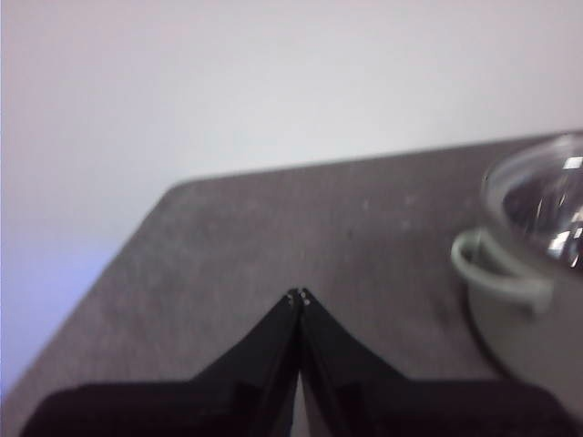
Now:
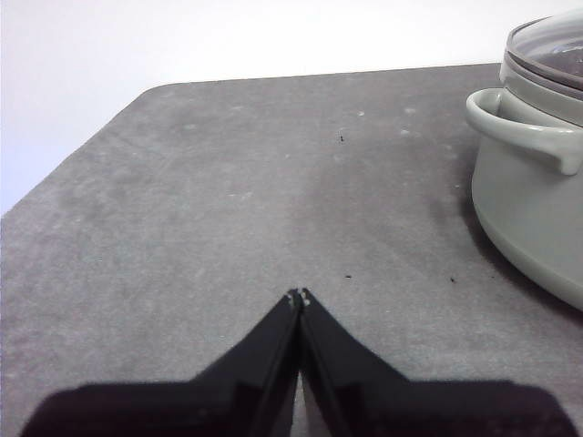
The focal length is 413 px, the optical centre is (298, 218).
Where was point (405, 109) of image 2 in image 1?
[406, 199]
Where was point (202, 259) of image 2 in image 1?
hidden
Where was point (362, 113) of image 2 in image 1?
[366, 204]
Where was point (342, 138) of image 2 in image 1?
[349, 234]
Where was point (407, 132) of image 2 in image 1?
[408, 224]
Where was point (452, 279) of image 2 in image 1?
hidden
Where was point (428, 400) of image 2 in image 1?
on the gripper
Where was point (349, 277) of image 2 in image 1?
hidden
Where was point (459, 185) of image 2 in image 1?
[458, 282]
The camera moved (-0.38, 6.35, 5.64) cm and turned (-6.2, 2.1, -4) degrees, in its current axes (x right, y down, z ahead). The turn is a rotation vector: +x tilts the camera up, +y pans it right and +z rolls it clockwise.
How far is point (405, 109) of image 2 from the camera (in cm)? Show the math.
In image 1: (406, 199)
Lens distortion: small
Without the rotation = (406, 199) rotated by (6.2, -2.1, 4) degrees = (394, 161)
Disparity in y = 161 - 109 = 52 px
Pixels from centre = 161 - 218 = -57 px
Depth = (focal length * move down - pixels from centre * move ahead) / disparity = (413 * 6.35 - (-57) * 5.64) / 52 = (2622.55 - (-321.48)) / 52 = 2944.03 / 52 = 56.6 cm
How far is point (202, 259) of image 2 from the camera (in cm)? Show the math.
In image 1: hidden, so can't triangulate
Depth: about 33.9 cm
